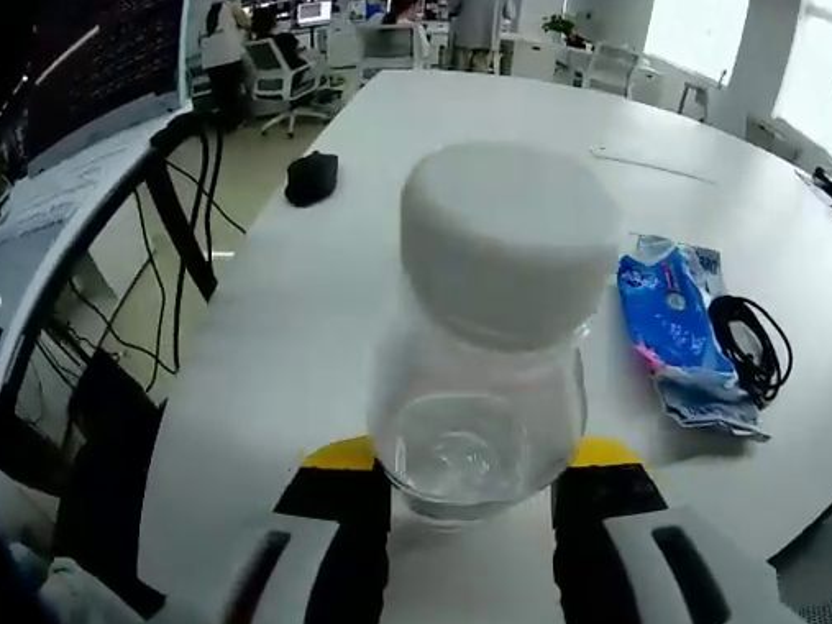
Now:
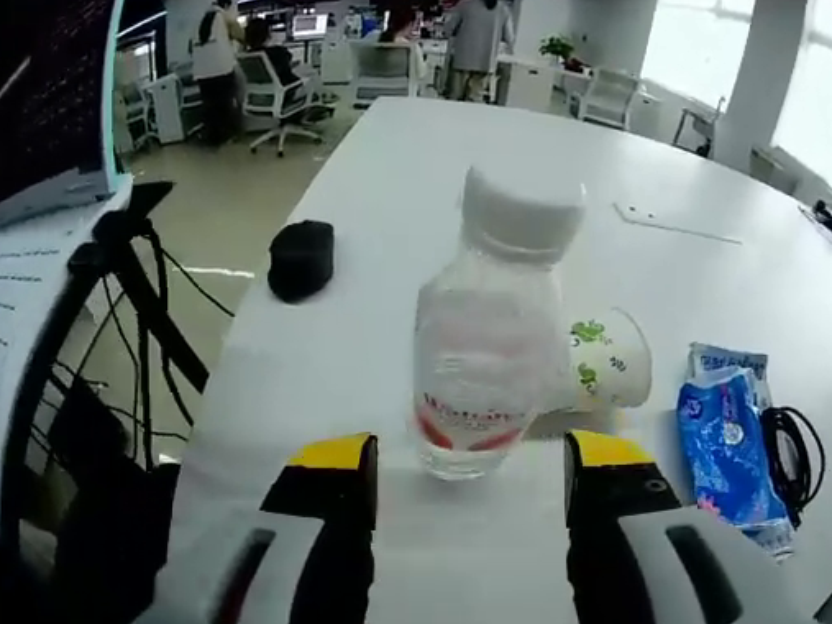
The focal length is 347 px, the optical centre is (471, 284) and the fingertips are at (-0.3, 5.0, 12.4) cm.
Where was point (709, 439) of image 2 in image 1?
[651, 305]
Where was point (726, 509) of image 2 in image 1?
[666, 359]
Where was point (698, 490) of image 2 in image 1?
[637, 340]
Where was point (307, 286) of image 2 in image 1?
[315, 194]
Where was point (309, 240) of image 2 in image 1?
[318, 165]
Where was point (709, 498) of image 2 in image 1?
[650, 348]
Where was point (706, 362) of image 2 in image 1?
[653, 250]
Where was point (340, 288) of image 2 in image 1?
[342, 196]
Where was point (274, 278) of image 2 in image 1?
[289, 189]
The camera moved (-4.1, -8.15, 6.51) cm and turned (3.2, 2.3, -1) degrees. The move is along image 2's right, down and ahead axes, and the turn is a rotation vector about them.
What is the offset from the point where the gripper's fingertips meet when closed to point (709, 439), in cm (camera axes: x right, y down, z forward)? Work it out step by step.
In image 1: (651, 305)
Lens distortion: too large to triangulate
Estimated depth ≈ 19.1 cm
Right of the camera ≈ 17.5 cm
Down from the camera ≈ 11.3 cm
Offset = (right, down, depth) − fingertips = (17.5, 11.3, 19.1) − (-0.3, 5.0, 12.4) = (17.8, 6.3, 6.7) cm
Between the fingers? no
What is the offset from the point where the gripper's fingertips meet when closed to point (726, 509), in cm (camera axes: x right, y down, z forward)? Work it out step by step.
In image 1: (666, 359)
Lens distortion: too large to triangulate
Estimated depth ≈ 14.6 cm
Right of the camera ≈ 17.0 cm
Down from the camera ≈ 15.1 cm
Offset = (right, down, depth) − fingertips = (17.0, 15.1, 14.6) − (-0.3, 5.0, 12.4) = (17.3, 10.1, 2.2) cm
Between the fingers? no
